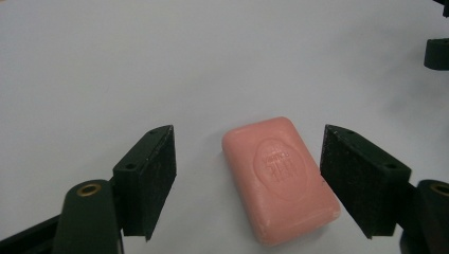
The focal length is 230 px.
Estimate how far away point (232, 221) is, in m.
0.153
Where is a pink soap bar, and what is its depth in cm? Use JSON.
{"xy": [281, 180], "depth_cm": 14.0}
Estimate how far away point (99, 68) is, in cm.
22.0
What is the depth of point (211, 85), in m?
0.215
